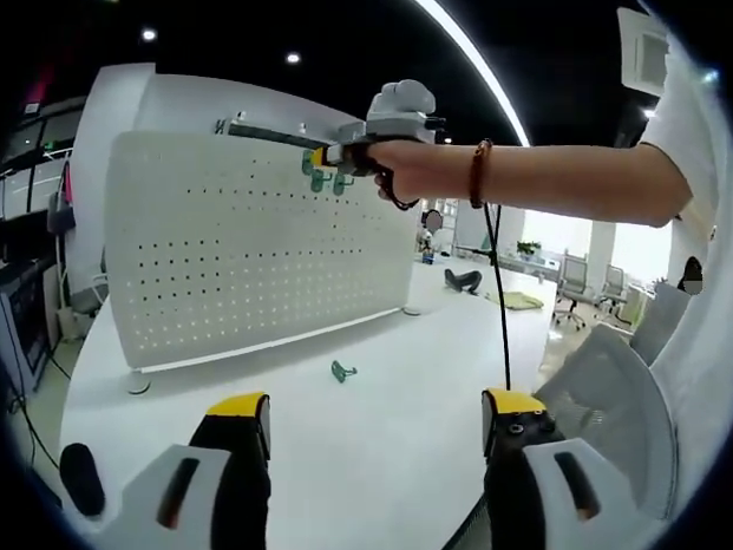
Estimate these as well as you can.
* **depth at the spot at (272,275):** 0.4 meters.
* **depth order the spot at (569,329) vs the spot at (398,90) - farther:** The spot at (569,329).
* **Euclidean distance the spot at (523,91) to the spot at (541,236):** 3.4 meters.
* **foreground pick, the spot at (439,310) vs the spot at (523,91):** The spot at (439,310).
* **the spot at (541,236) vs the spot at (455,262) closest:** The spot at (455,262).
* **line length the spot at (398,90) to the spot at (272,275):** 0.3 meters.
